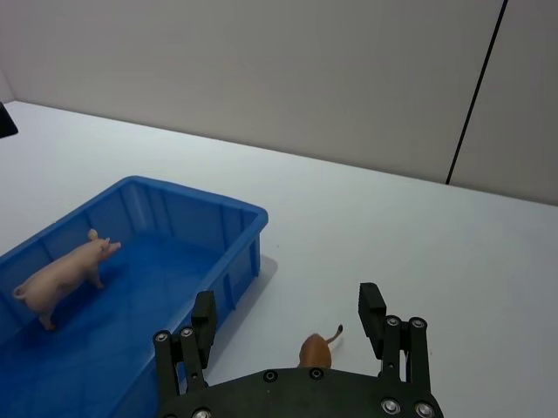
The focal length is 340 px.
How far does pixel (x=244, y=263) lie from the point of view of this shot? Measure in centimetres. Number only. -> 31.6
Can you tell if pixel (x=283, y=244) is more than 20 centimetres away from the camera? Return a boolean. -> true
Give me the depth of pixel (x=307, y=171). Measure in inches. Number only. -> 20.4
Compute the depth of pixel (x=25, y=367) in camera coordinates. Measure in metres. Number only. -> 0.272
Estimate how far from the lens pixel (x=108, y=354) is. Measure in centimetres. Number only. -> 28.2
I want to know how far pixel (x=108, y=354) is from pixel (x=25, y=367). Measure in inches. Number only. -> 2.5
